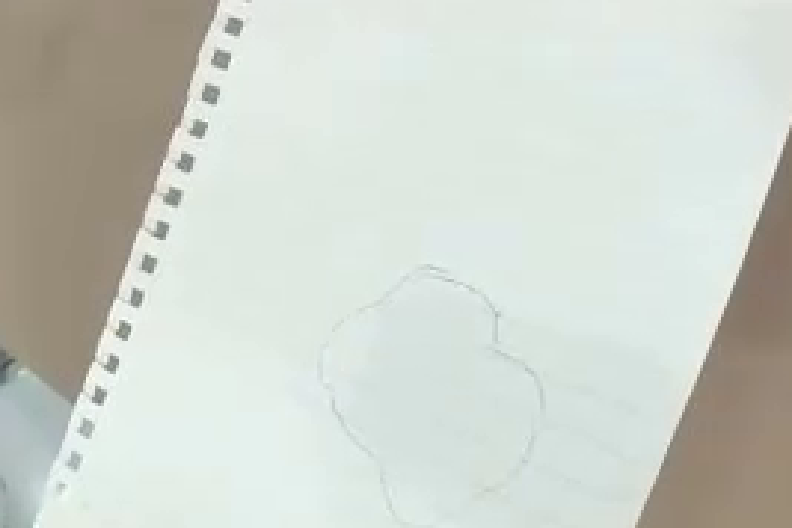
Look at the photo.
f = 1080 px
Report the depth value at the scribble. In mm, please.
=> 212
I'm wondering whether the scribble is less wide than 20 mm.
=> no
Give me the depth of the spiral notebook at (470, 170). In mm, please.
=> 214
